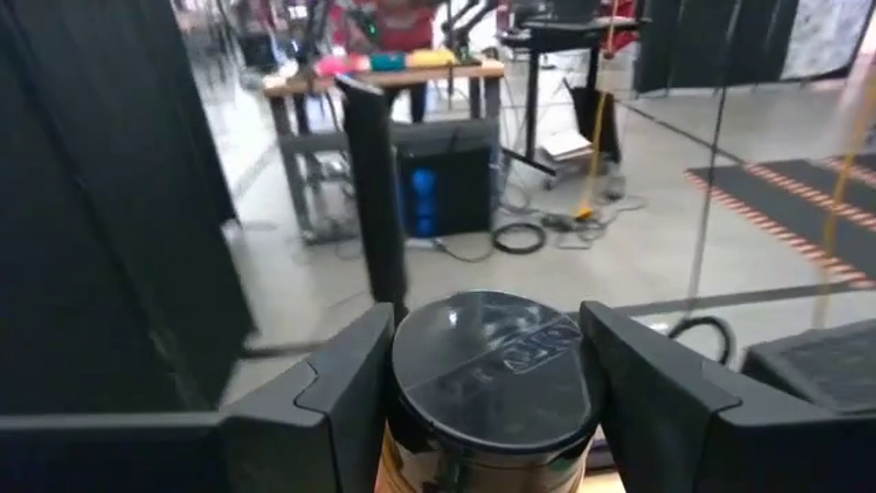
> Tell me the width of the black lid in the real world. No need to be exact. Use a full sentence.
The true width of the black lid is 0.04 metres.
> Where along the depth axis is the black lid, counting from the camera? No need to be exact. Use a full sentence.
Along the camera's viewing axis, the black lid is 0.08 metres out.
